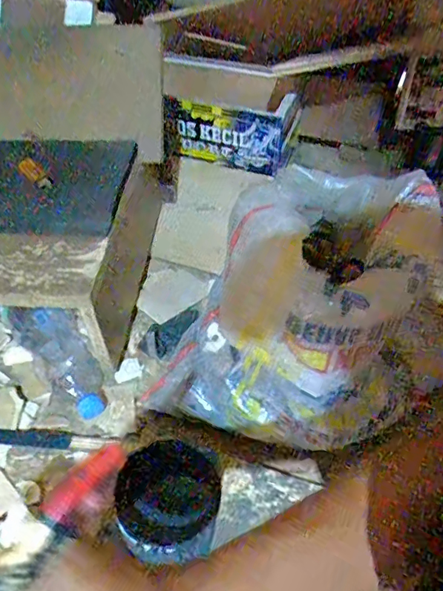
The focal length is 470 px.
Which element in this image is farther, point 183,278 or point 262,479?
point 183,278

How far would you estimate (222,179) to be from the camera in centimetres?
102.9

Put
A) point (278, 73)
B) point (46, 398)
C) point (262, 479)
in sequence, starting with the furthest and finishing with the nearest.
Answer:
point (278, 73) → point (46, 398) → point (262, 479)

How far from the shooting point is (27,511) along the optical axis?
583 millimetres

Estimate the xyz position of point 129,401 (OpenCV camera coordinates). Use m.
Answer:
(-0.136, 0.155, 0.697)

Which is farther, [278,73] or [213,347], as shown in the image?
[278,73]

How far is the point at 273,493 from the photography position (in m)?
0.616

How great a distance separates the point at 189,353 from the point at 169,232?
0.320 metres

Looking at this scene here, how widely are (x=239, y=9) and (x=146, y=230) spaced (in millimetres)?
390

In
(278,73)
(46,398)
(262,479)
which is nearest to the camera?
(262,479)

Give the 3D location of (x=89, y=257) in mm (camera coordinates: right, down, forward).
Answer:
(-170, -49, 608)

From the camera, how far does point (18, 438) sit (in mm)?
661

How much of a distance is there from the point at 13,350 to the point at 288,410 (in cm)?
46.1

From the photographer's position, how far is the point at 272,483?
2.054 ft

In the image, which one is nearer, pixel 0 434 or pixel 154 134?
pixel 0 434

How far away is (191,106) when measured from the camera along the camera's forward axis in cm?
89.1

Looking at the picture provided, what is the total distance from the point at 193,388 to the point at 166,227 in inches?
14.44

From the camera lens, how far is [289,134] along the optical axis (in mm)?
1056

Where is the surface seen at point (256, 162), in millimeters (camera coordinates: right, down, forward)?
(71, -265, 946)

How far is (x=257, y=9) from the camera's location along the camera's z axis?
677 mm

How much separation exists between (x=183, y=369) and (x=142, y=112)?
44.0 cm

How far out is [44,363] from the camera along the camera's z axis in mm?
735

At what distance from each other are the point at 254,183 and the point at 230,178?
5.6 cm
